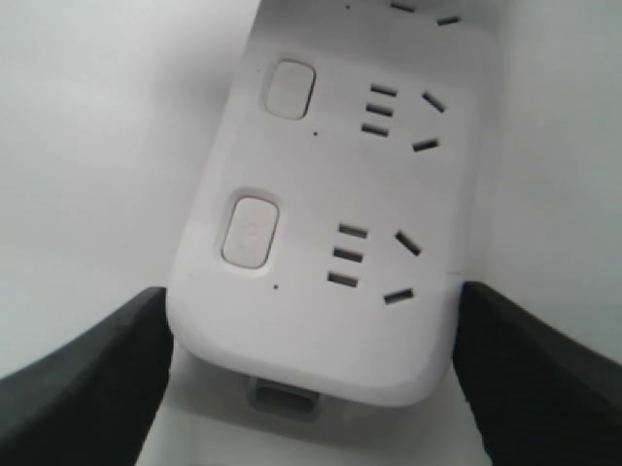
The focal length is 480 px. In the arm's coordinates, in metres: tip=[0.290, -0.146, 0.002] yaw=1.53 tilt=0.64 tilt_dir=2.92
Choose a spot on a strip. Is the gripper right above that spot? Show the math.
Strip: pixel (321, 194)
Where the gripper would land: (316, 338)
Offset right in the image ≈ 0.000 m
Offset up in the image ≈ 0.033 m
Image right, in the arm's axes = (cos(yaw), sin(yaw)) = (cos(1.53), sin(1.53)) = (0.041, 0.999)
Image up, in the arm's axes = (-sin(yaw), cos(yaw)) = (-0.999, 0.041)
Move = offset right × image right + offset up × image up = 0.000 × (0.041, 0.999) + 0.033 × (-0.999, 0.041) = (-0.033, 0.001) m
Target = tip + move = (0.290, -0.146) + (-0.033, 0.001) = (0.257, -0.145) m
Distance to move = √((-0.033)² + 0.001²) = 0.033 m
Lined up (within 0.02 m)? 0.033 ≥ 0.02, so no
